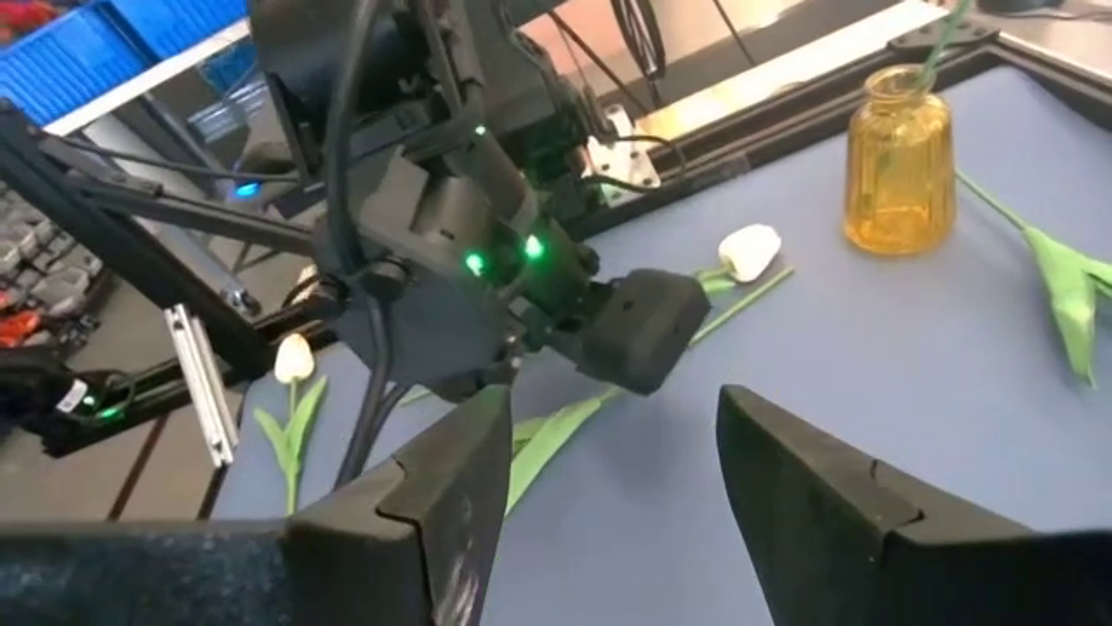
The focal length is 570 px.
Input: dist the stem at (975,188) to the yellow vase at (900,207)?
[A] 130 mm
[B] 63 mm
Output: [B] 63 mm
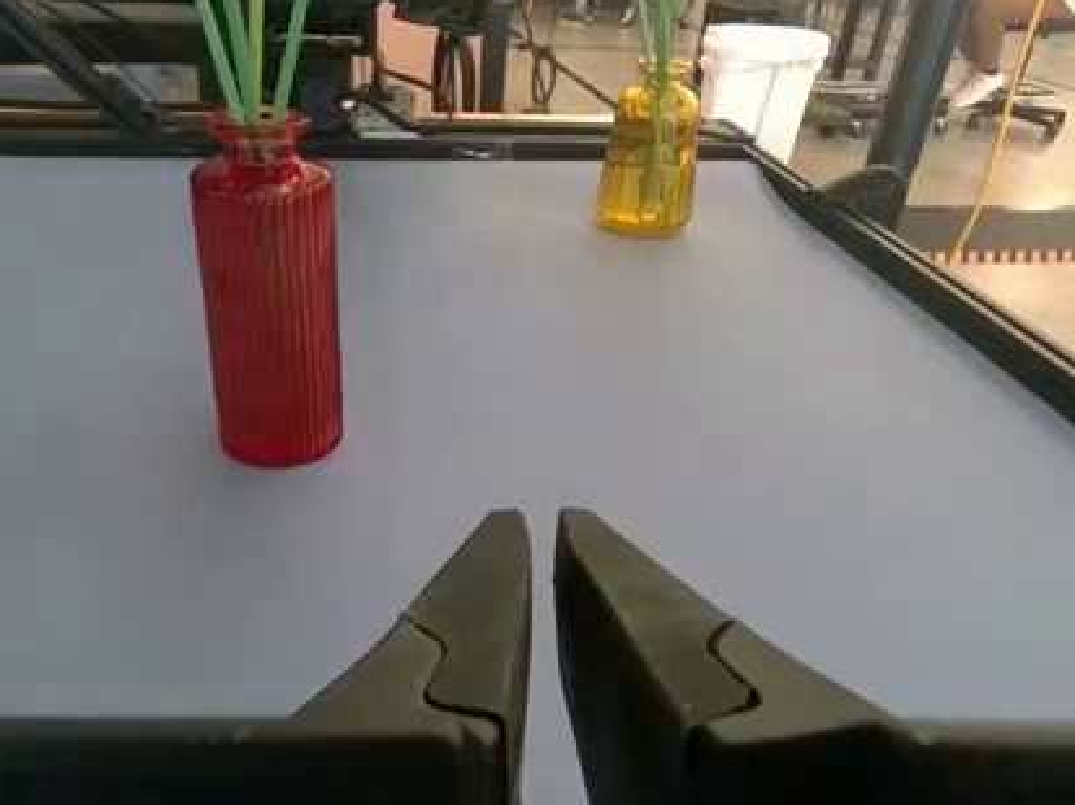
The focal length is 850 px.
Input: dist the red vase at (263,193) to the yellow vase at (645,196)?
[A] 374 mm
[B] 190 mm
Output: [A] 374 mm
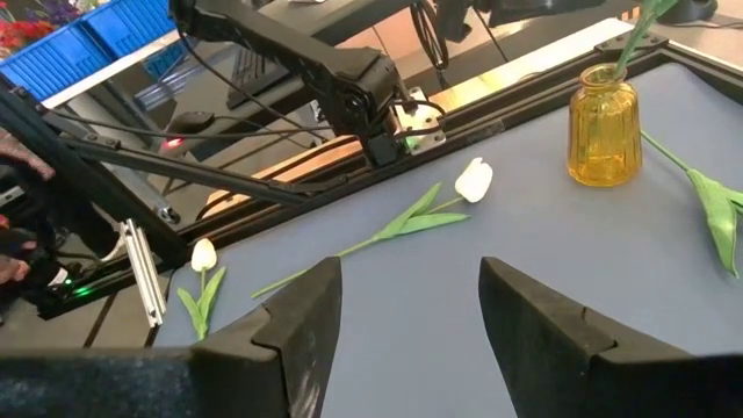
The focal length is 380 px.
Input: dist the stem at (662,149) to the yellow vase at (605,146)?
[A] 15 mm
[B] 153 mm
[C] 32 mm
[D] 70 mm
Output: [D] 70 mm
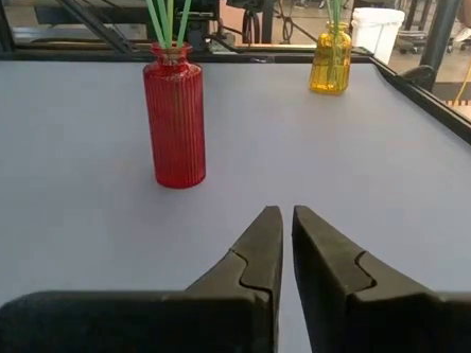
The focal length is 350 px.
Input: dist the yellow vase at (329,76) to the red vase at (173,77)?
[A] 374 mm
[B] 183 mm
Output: [A] 374 mm
